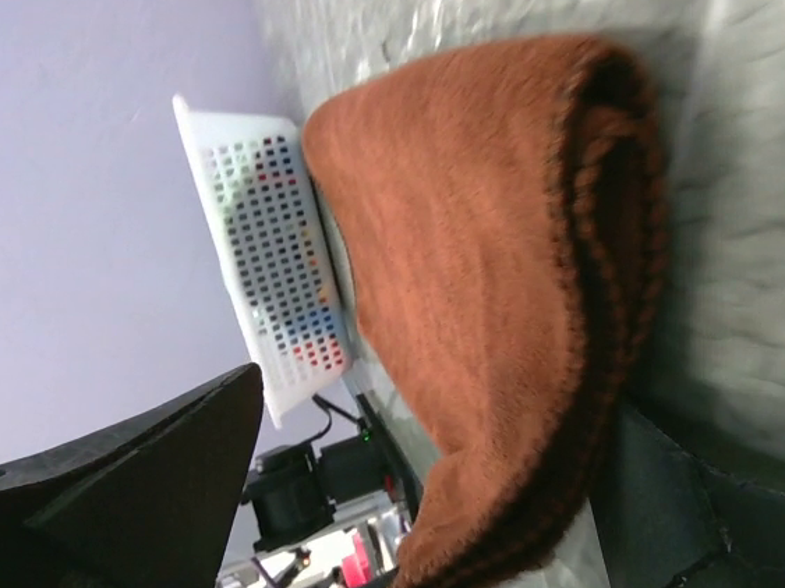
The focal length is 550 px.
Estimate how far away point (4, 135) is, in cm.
64.0
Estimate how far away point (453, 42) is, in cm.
16.8
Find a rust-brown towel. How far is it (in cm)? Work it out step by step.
Pixel: (487, 174)
Edges: (470, 48), (531, 567)
Span in pixels = √((531 - 470)² + (567 - 48)²) = 523 px
Actual span ≈ 12.5 cm
Depth = focal length × actual span / span in pixels = 550 × 12.5 / 523 = 13.1 cm
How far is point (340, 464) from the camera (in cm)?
54.9
